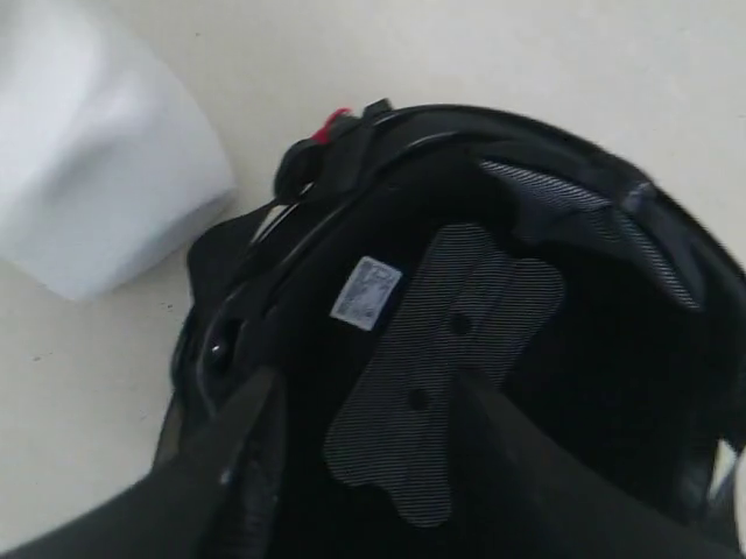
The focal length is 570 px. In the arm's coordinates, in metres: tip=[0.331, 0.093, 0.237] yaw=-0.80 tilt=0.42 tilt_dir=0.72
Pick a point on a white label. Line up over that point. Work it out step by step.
White label: pixel (367, 292)
Going straight down, the gripper lands at: (353, 335)
Gap right in the image ≈ 0.007 m
Gap up in the image ≈ 0.024 m
Image right, in the arm's axes = (cos(yaw), sin(yaw)) = (cos(-0.80), sin(-0.80)) = (0.697, -0.717)
Image up, in the arm's axes = (-sin(yaw), cos(yaw)) = (0.717, 0.697)
Move = gap right × image right + gap up × image up = 0.007 × (0.697, -0.717) + 0.024 × (0.717, 0.697) = (0.022, 0.012) m
New position = tip + move = (0.331, 0.093) + (0.022, 0.012) = (0.353, 0.105) m
Distance to move = √(0.022² + 0.012²) = 0.025 m
Already lined up (within 0.02 m)? 0.025 ≥ 0.02, so no
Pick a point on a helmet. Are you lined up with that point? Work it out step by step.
Helmet: pixel (560, 303)
Going straight down, the gripper lands at: (353, 335)
Gap right in the image ≈ 0.108 m
Gap up in the image ≈ 0.021 m
Image right, in the arm's axes = (cos(yaw), sin(yaw)) = (cos(-0.80), sin(-0.80)) = (0.697, -0.717)
Image up, in the arm's axes = (-sin(yaw), cos(yaw)) = (0.717, 0.697)
Move = gap right × image right + gap up × image up = 0.108 × (0.697, -0.717) + 0.021 × (0.717, 0.697) = (0.090, -0.063) m
New position = tip + move = (0.331, 0.093) + (0.090, -0.063) = (0.421, 0.030) m
Distance to move = √(0.090² + (-0.063)²) = 0.110 m
Lined up (within 0.02 m)? 0.110 ≥ 0.02, so no
